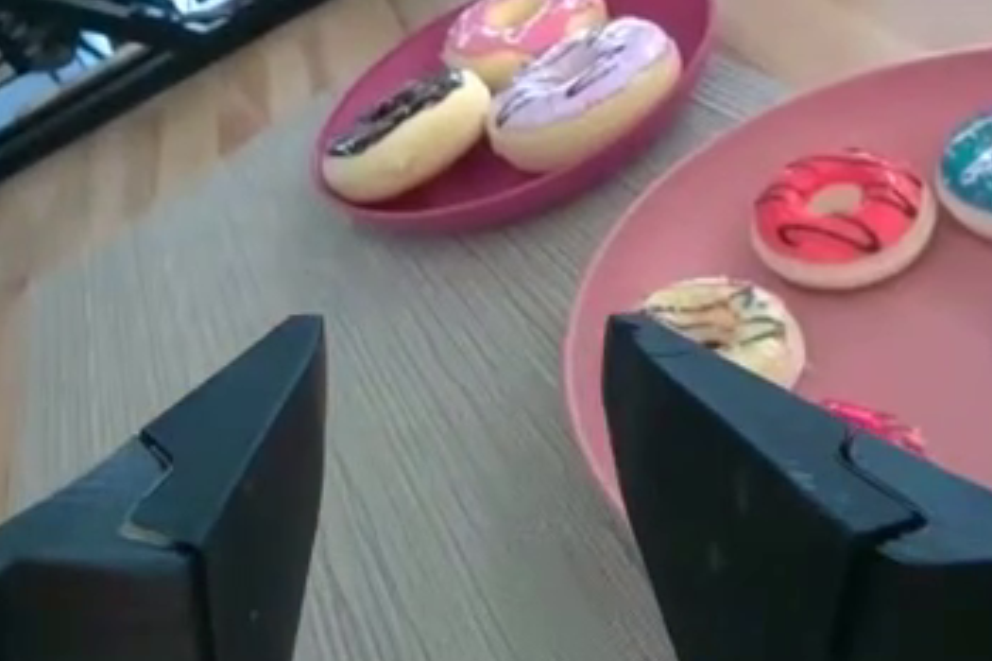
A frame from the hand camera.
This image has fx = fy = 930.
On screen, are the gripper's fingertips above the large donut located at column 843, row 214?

No.

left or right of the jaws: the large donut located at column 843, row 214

Right.

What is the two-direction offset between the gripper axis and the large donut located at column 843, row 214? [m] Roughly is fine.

It's 0.12 m right and 0.04 m down in the gripper's frame.

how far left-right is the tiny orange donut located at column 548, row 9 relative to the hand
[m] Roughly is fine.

0.06 m right, more or less.

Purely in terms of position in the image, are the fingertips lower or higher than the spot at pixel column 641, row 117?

The fingertips are lower in the image.

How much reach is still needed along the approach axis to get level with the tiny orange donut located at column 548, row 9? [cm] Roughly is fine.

35 cm more.

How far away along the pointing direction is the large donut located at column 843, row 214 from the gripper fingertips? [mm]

About 151 mm.

